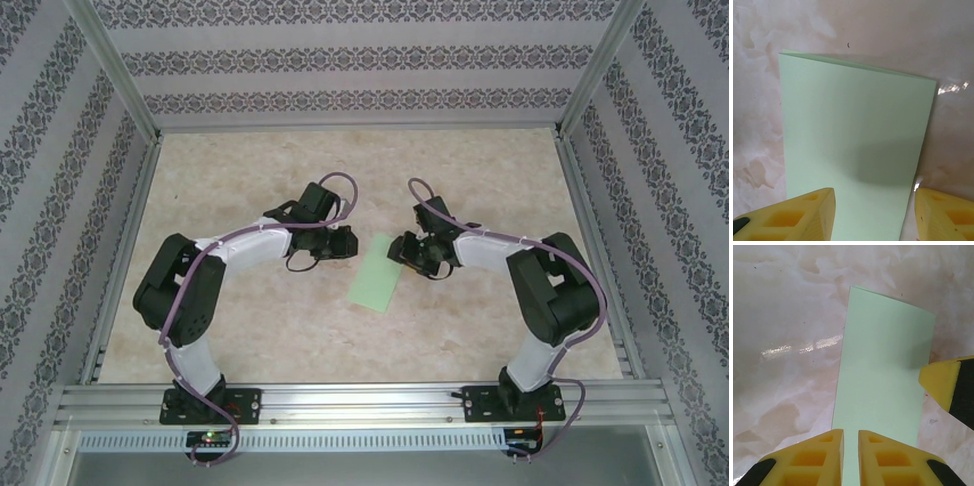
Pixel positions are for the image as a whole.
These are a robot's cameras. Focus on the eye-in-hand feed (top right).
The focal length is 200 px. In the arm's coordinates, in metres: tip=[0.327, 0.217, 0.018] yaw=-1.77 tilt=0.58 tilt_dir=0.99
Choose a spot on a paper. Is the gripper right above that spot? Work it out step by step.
Paper: at (854, 131)
Going straight down, the gripper lands at: (886, 186)
Gap right in the image ≈ -0.019 m
Gap up in the image ≈ 0.028 m
Image right, in the arm's axes = (cos(yaw), sin(yaw)) = (cos(-1.77), sin(-1.77)) = (-0.198, -0.980)
Image up, in the arm's axes = (-sin(yaw), cos(yaw)) = (0.980, -0.198)
Move = gap right * image right + gap up * image up = -0.019 * (-0.198, -0.980) + 0.028 * (0.980, -0.198) = (0.031, 0.013) m
Goal = tip + move = (0.327, 0.217) + (0.031, 0.013) = (0.358, 0.230) m
Length of the move = sqrt(0.031^2 + 0.013^2) = 0.034 m
Lined up (within 0.02 m)? 0.034 >= 0.02, so no
